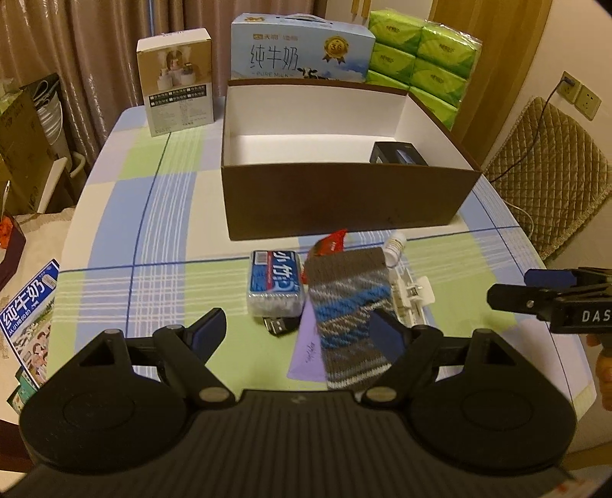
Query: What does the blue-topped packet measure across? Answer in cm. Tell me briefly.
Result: Approximately 5.4 cm.
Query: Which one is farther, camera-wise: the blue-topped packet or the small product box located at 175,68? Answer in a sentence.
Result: The small product box is the more distant one.
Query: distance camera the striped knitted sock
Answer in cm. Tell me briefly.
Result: Approximately 26.2 cm.
